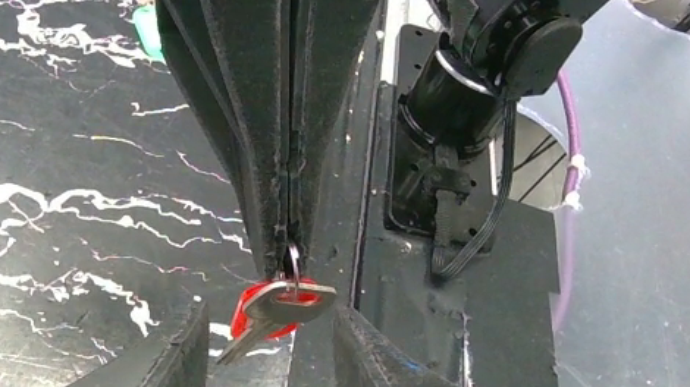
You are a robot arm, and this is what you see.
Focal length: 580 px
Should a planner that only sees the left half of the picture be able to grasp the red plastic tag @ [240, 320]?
yes
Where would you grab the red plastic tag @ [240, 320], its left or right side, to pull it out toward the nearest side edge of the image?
left
